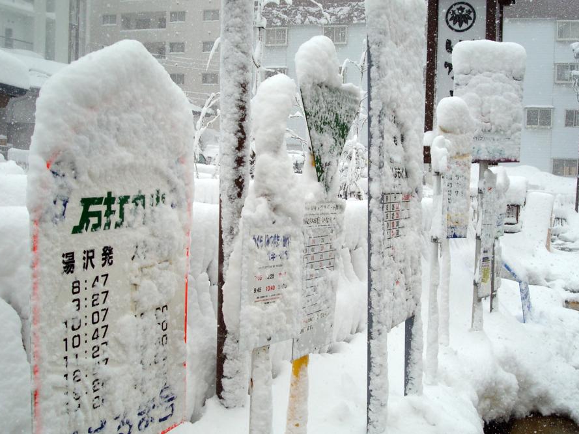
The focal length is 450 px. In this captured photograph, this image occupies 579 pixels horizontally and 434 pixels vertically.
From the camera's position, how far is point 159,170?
1505 mm

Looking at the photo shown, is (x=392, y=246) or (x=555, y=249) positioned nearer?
(x=392, y=246)

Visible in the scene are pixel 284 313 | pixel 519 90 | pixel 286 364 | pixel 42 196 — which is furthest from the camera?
pixel 519 90

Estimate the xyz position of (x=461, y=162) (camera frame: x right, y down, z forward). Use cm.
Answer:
(162, -51, 423)

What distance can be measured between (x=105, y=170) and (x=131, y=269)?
31 cm

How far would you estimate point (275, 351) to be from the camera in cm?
327

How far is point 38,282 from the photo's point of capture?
3.72ft

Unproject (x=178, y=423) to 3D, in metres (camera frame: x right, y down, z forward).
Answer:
(-0.40, 0.74, 1.64)

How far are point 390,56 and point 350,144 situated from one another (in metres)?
4.43

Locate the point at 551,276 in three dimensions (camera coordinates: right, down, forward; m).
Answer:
(5.33, 1.21, 9.12)

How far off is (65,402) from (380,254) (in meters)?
1.75

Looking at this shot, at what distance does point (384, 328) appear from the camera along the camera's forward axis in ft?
8.46

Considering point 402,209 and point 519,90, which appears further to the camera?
point 519,90

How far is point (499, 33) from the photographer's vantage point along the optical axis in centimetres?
583

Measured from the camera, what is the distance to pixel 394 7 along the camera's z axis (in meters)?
2.62

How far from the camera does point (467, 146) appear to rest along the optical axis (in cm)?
419

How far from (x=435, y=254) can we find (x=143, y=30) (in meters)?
32.8

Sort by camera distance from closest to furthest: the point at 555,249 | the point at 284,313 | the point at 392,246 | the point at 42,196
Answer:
the point at 42,196 → the point at 284,313 → the point at 392,246 → the point at 555,249

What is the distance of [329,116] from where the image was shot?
7.06ft

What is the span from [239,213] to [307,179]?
69 centimetres

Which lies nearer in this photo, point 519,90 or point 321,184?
point 321,184

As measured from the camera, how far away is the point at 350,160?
7.39 meters

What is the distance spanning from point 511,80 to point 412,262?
10.1 ft
